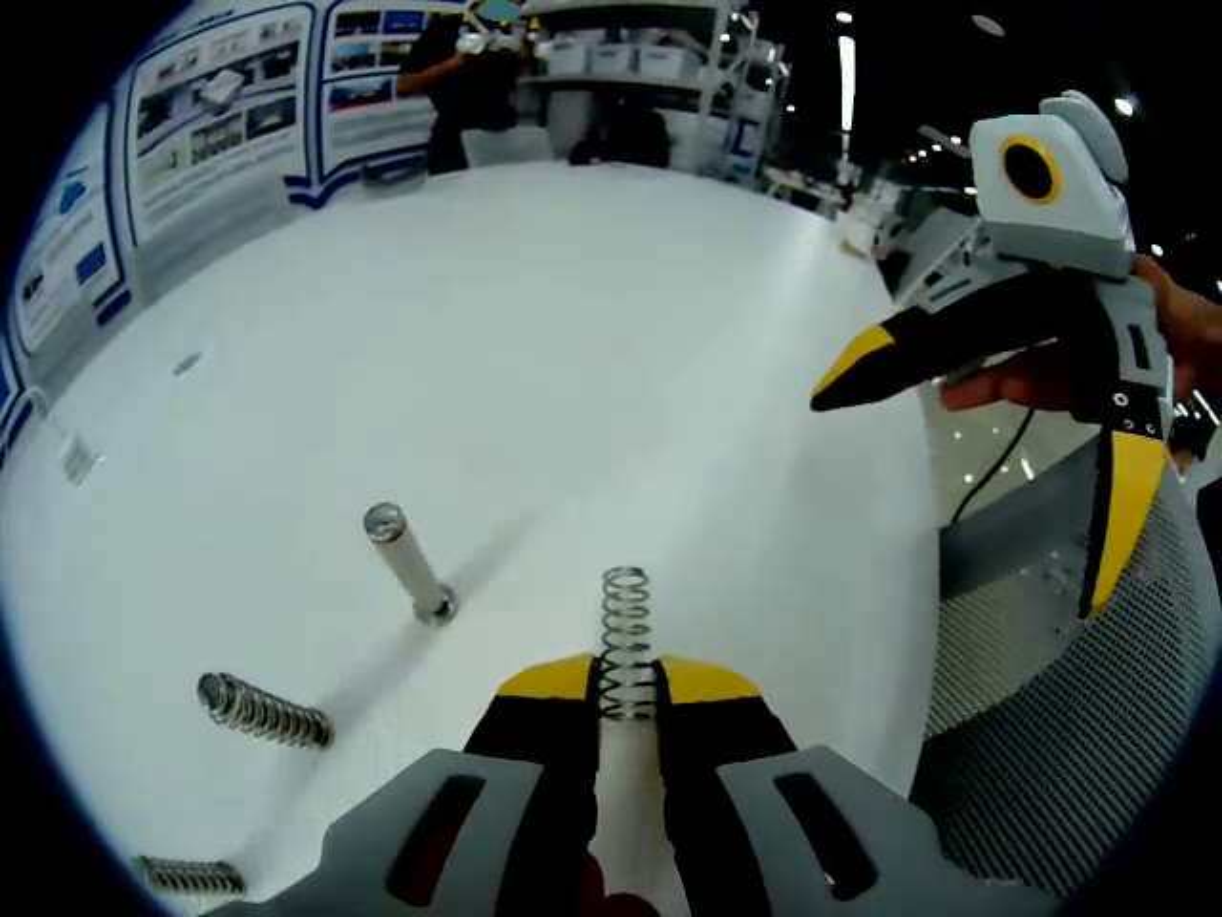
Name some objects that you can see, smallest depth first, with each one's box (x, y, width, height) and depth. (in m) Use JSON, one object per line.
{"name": "silver metal rod", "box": [363, 502, 95, 125], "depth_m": 0.091}
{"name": "gray mesh chair", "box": [462, 126, 92, 42], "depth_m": 1.082}

